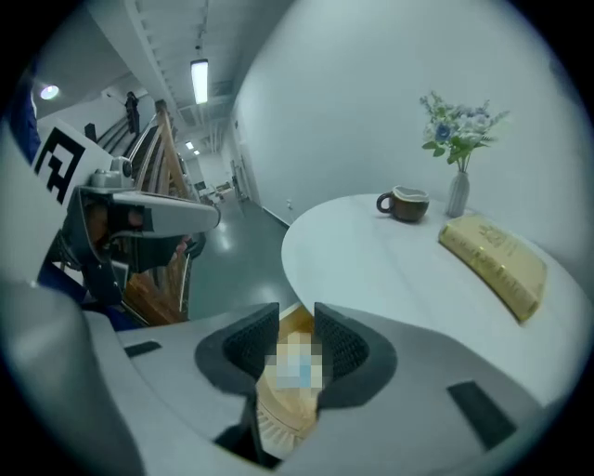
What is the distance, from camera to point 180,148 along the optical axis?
9.892 ft

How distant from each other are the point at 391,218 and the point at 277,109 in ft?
4.586

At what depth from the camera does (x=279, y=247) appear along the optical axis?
1637mm

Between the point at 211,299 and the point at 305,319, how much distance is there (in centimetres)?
115.8

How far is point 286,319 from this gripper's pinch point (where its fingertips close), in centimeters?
22.8

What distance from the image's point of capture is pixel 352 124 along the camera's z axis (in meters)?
0.565

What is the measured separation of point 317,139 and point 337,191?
36.7 cm

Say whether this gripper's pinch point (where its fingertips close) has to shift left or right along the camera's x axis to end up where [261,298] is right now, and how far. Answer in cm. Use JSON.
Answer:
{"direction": "left", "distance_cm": 28.4}

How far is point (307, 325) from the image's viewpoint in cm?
34.4

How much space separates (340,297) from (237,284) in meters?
1.288

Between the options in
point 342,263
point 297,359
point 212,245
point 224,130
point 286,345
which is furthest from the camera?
point 224,130

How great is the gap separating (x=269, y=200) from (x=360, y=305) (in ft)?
7.197

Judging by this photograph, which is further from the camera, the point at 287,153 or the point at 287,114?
the point at 287,153

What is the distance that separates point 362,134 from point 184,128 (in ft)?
14.132

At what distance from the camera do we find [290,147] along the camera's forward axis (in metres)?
1.109

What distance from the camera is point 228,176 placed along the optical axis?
403.9 centimetres

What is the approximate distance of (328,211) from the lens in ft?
1.327

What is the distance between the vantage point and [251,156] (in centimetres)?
218.4

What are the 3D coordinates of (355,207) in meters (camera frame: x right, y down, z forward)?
(0.178, -0.087, 0.400)

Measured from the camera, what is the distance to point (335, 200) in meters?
0.474

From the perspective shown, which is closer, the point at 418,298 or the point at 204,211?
the point at 204,211

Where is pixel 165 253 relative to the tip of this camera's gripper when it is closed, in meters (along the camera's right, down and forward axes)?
(-0.119, -0.037, -0.001)

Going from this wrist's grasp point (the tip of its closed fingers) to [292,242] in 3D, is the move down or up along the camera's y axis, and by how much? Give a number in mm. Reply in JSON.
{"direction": "up", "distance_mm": 41}

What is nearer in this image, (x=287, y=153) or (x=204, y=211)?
(x=204, y=211)

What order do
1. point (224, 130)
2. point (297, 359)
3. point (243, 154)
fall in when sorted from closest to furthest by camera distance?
point (297, 359), point (243, 154), point (224, 130)

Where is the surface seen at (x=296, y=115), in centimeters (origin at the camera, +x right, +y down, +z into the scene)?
(-0.1, -91.2, 87.0)

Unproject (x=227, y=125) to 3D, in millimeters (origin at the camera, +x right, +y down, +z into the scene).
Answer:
(-1850, -2998, 2970)
